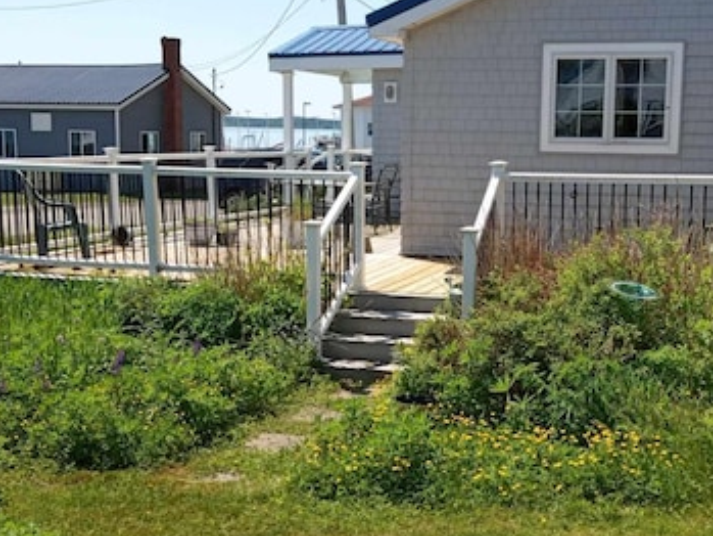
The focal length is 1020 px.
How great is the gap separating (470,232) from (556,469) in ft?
8.93

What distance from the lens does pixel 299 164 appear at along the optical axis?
17.1m

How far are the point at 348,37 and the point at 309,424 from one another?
10137mm

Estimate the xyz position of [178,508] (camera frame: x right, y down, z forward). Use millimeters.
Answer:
(-931, 1265, 5446)

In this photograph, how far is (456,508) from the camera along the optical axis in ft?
17.2

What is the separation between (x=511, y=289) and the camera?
7.67m

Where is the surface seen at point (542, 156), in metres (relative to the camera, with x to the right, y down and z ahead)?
(2.01, -1.20, 10.95)

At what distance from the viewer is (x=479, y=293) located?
807cm

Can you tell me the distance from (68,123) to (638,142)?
27.2m

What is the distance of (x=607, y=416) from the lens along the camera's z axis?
6.19 metres

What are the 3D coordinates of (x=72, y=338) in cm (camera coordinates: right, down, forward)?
(-228, 57, 842)

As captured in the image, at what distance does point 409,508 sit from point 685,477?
4.91 ft

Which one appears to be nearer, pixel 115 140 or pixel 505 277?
pixel 505 277

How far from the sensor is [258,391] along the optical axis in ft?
24.2

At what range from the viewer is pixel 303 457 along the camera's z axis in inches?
237

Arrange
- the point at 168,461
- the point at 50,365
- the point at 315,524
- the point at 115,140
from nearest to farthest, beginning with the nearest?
1. the point at 315,524
2. the point at 168,461
3. the point at 50,365
4. the point at 115,140

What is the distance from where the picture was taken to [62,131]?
3466 cm

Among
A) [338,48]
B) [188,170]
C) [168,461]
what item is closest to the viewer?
[168,461]

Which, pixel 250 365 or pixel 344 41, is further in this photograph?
pixel 344 41

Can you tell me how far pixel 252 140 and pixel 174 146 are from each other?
92.4 feet

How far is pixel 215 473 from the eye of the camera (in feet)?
19.9

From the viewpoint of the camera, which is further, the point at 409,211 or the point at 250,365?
the point at 409,211

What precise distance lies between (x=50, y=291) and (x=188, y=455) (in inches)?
177
